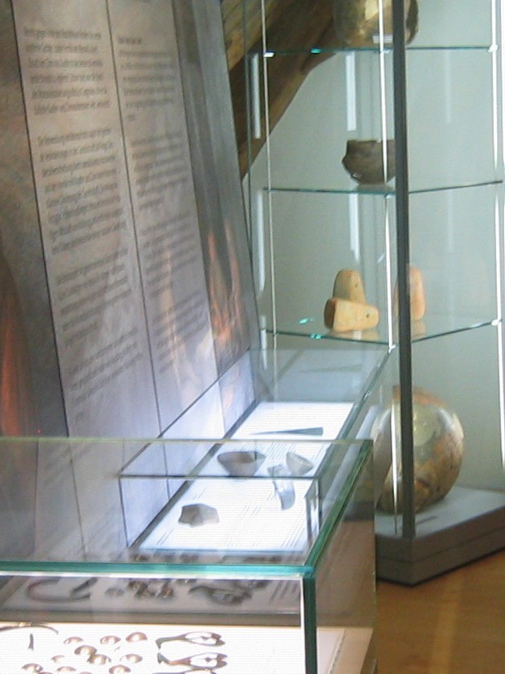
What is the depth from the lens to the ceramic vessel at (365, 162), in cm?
406.2
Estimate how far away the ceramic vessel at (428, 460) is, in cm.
439.1
